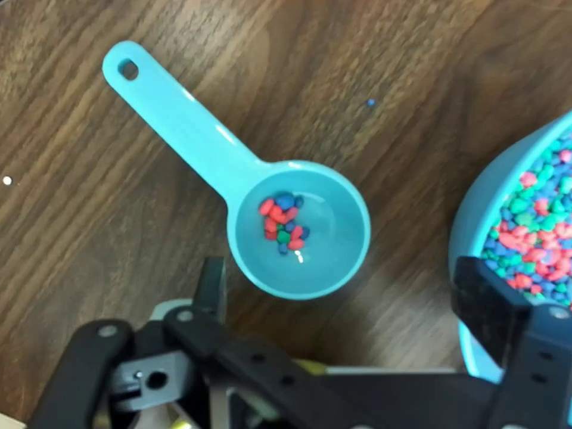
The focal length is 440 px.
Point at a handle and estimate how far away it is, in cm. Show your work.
Position in the image: (211, 149)
Edge pixels: (109, 52), (251, 187)
Span in pixels = √((251 - 109)² + (187 - 52)²) = 196 px
Physical span ≈ 8.8 cm
Depth = focal length × physical span / span in pixels = 440 × 8.8 / 196 = 19.8 cm
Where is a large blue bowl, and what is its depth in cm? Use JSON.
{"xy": [468, 234], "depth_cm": 18.3}
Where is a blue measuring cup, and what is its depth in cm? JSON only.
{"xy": [303, 274], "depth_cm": 21.3}
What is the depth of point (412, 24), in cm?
20.8
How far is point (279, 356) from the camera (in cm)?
9.2
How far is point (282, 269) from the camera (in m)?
0.214
